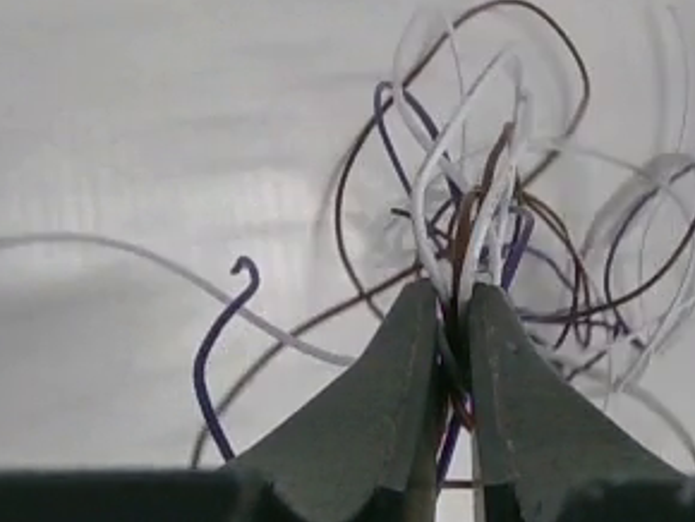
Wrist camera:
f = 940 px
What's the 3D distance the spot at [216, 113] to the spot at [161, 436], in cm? Estimated: 9.6 centimeters.
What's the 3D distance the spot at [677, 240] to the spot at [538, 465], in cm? Estimated: 29.4 centimeters.
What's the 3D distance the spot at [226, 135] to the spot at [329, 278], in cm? Estimated: 5.5 centimeters.
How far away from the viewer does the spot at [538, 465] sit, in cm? Maybe 7.7 centimeters.
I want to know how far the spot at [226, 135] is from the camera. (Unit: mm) 285 millimeters.
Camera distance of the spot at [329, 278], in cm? Maybe 29.8 centimeters.
